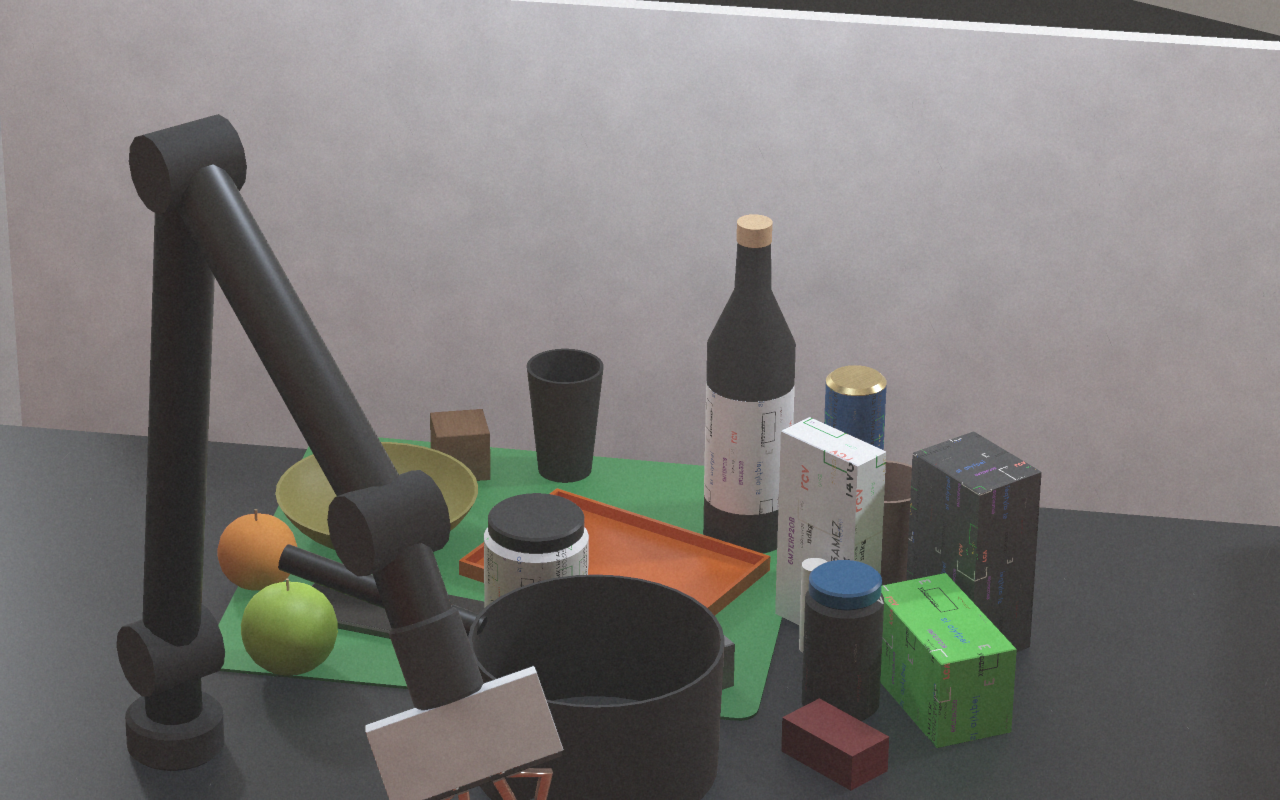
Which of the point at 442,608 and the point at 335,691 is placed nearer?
the point at 442,608

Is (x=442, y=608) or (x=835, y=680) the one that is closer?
(x=442, y=608)

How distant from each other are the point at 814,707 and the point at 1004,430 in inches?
29.34

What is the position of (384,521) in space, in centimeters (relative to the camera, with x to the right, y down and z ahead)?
(-17.6, 8.4, 270.4)

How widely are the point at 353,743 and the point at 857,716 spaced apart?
0.41 m

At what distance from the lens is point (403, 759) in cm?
272.9

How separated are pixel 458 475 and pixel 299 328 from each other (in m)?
0.70

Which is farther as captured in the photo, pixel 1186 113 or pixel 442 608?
pixel 1186 113

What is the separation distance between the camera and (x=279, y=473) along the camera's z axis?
11.619ft

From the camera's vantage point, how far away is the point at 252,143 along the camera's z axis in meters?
3.80

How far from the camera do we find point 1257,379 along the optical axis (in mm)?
3756

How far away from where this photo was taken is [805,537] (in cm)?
326.6

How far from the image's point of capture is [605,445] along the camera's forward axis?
12.770ft

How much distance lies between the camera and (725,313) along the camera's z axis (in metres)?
3.34

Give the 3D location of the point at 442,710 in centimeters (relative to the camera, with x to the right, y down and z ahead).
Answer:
(-13.7, 21.5, 272.9)

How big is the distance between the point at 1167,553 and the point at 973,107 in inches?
19.49

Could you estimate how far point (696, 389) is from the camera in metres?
3.85
